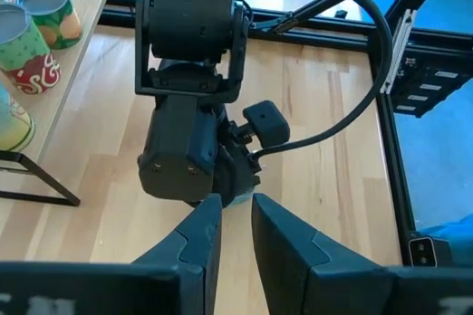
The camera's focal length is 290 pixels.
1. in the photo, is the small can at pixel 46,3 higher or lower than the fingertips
higher
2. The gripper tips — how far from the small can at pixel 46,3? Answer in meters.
0.404 meters
